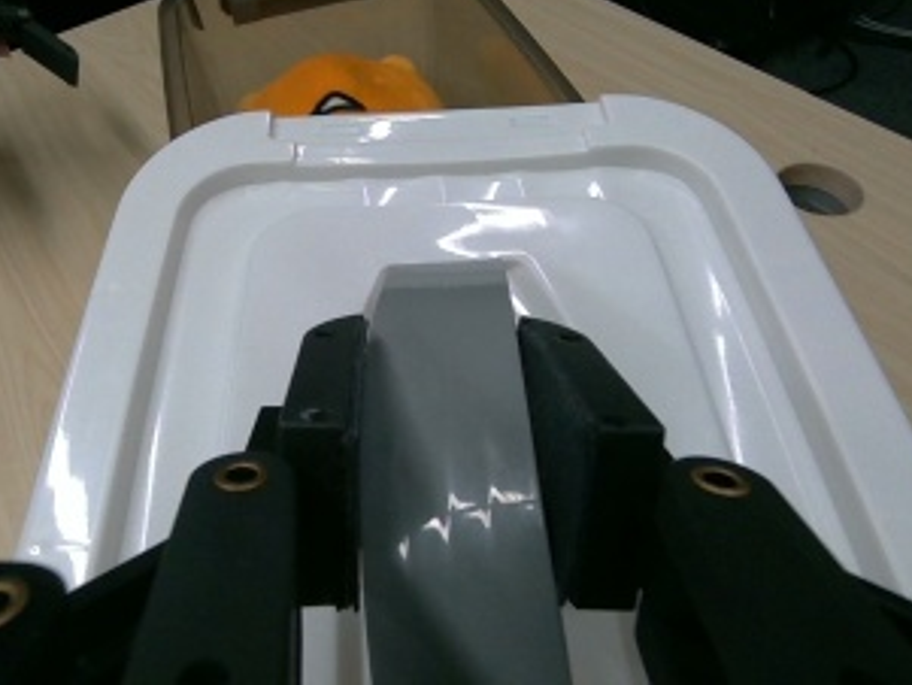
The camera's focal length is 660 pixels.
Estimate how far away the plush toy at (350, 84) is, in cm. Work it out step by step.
Real span ≈ 8.8 cm
Opposite edges: (268, 84), (428, 84)
Span in pixels = 428 − 268 = 160 px
Distance from the camera = focal length × real span / span in pixels = 660 × 8.8 / 160 = 36.3 cm
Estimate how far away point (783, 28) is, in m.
1.65
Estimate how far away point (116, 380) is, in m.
0.13
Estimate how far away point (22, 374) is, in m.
0.37
